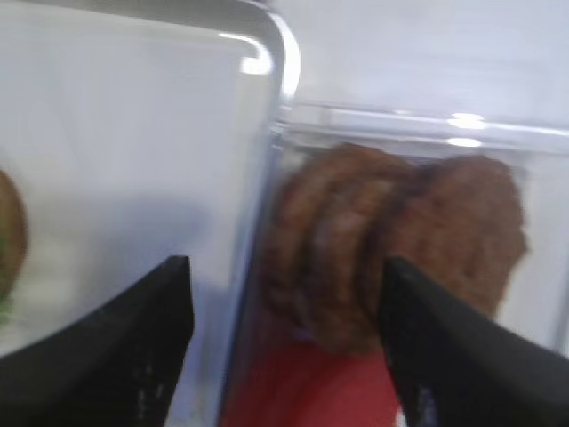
Range to pixel column 412, row 275?
Options: 104 millimeters | 146 millimeters | 205 millimeters | 74 millimeters
104 millimeters
Let me know whether pixel column 442, row 155 is farther from the camera than 100 millimeters.
Options: Yes | No
Yes
How far is pixel column 135, row 100 from where the picture was taken?
Options: 132 millimeters | 396 millimeters | 76 millimeters | 229 millimeters
229 millimeters
